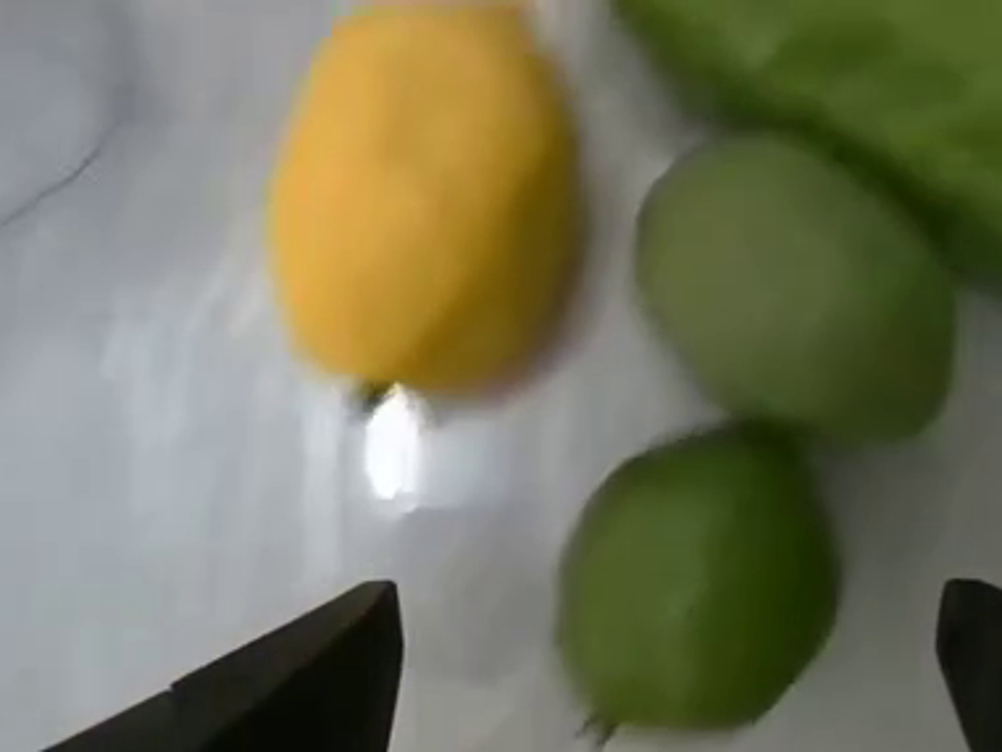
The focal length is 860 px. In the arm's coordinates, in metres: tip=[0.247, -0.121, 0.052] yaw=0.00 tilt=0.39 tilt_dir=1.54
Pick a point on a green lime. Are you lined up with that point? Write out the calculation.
Green lime: at (695, 574)
Spot straight below the gripper: (652, 598)
Offset right in the image ≈ 0.007 m
Offset up in the image ≈ 0.004 m
Image right, in the arm's axes = (cos(yaw), sin(yaw)) = (cos(0.00), sin(0.00)) = (1.000, 0.000)
Image up, in the arm's axes = (-sin(yaw), cos(yaw)) = (0.000, 1.000)
Move = offset right × image right + offset up × image up = 0.007 × (1.000, 0.000) + 0.004 × (0.000, 1.000) = (0.007, 0.004) m
Goal = tip + move = (0.247, -0.121) + (0.007, 0.004) = (0.254, -0.117) m
Length of the move = √(0.007² + 0.004²) = 0.008 m
Lined up (within 0.02 m)? 0.008 < 0.02, so yes
